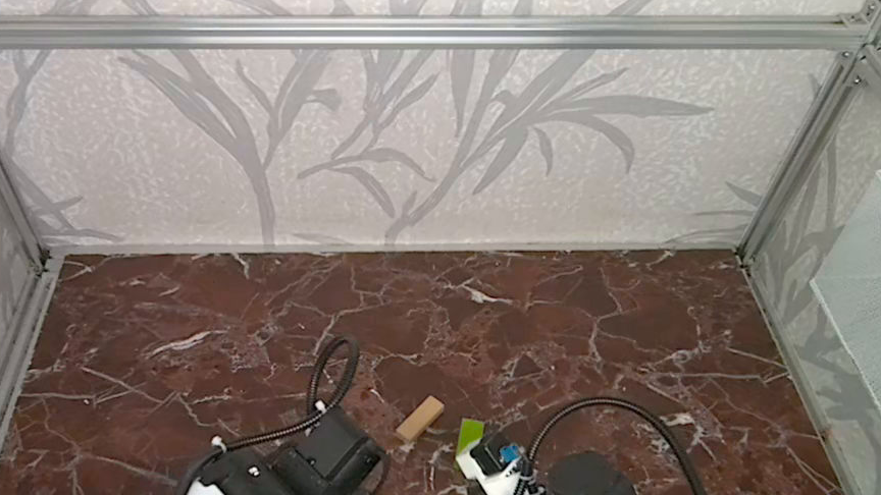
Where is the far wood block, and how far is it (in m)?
(422, 414), 1.028 m
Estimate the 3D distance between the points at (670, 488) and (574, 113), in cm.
54.0
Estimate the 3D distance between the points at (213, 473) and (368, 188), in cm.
71.1
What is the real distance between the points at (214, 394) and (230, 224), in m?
0.321
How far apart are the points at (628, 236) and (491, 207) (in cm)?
25.4
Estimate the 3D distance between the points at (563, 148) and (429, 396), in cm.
43.5
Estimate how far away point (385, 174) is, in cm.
117.4
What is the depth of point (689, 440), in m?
1.022
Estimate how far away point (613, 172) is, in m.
1.183
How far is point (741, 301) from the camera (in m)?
1.181
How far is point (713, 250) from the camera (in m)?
1.265
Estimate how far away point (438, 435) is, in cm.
102.2
